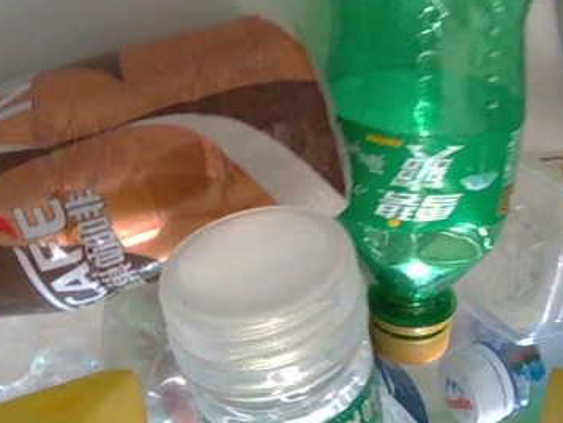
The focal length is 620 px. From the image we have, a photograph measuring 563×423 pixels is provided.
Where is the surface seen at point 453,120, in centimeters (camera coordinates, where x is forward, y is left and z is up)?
(15.9, -4.5, 2.4)

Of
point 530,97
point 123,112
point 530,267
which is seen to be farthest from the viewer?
point 530,97

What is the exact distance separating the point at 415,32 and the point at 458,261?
0.242 feet

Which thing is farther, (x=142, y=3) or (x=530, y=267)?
(x=530, y=267)

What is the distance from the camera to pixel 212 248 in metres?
0.122

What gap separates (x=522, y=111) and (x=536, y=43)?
0.074m

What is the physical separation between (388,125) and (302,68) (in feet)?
0.112

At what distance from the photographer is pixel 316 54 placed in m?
0.198

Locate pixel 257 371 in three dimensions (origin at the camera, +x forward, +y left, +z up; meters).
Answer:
(0.118, 0.004, -0.029)

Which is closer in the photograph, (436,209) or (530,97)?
(436,209)

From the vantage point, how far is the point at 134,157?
13.4 centimetres

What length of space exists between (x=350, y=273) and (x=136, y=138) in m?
0.054

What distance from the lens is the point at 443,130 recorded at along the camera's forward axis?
16.0cm

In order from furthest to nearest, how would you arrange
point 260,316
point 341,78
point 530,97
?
point 530,97
point 341,78
point 260,316

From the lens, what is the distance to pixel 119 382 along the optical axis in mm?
90

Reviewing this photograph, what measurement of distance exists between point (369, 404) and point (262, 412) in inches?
0.99

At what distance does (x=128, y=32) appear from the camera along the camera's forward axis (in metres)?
0.175

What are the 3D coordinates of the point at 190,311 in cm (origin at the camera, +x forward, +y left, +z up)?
(11.8, 1.7, -1.8)

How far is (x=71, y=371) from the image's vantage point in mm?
216

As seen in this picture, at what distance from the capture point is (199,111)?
13.6cm

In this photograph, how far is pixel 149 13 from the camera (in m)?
0.175

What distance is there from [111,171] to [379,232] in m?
0.081

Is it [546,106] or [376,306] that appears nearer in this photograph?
[376,306]
